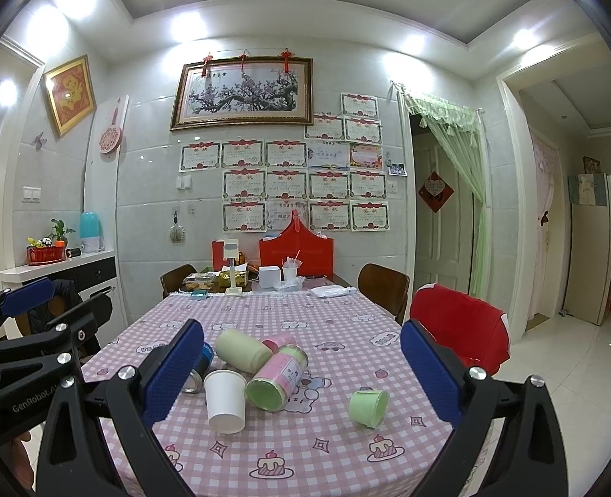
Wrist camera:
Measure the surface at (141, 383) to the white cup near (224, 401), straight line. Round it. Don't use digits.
Thirty centimetres
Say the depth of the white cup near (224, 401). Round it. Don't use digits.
Twenty-nine centimetres
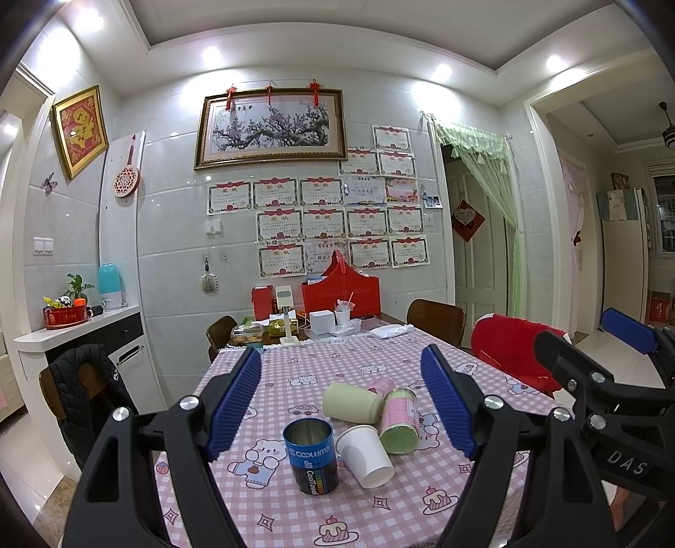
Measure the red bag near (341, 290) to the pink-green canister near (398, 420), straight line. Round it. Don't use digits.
One hundred two centimetres
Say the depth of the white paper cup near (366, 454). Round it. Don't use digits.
Thirty-one centimetres
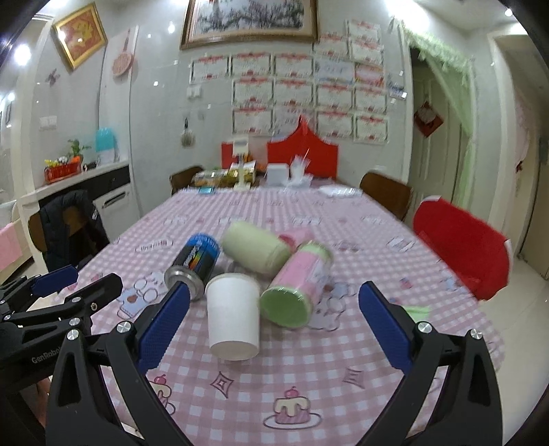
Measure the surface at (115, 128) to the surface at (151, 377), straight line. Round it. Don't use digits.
One hundred seventy-six centimetres
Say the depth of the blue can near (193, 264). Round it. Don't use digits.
Twenty-nine centimetres
